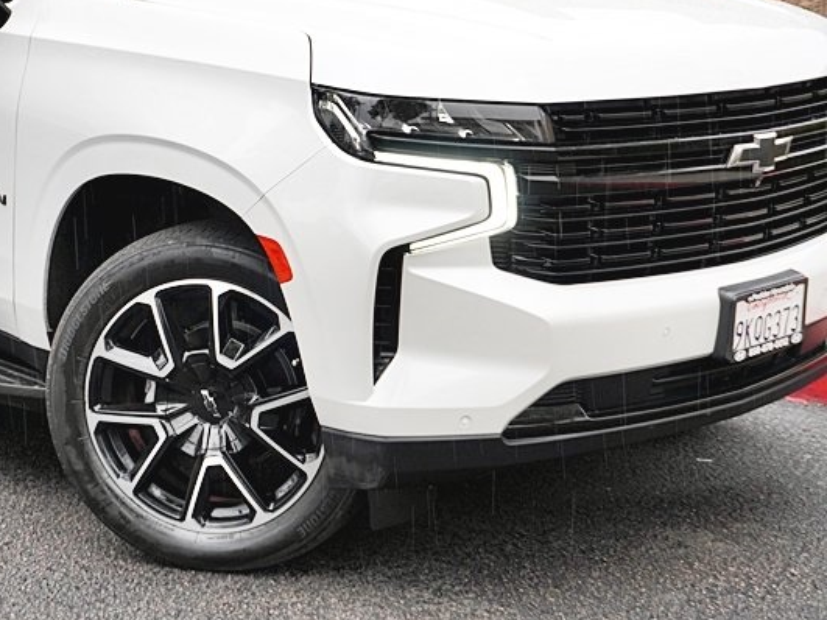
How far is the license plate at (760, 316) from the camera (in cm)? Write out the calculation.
Opposite edges: (720, 316), (805, 316)
Actual size: about 20.1 cm
Size in pixels = 805 - 720 = 85 px
Focal length: about 1770 px
Distance = focal length * actual size / size in pixels = 1770 * 20.1 / 85 = 418.6 cm
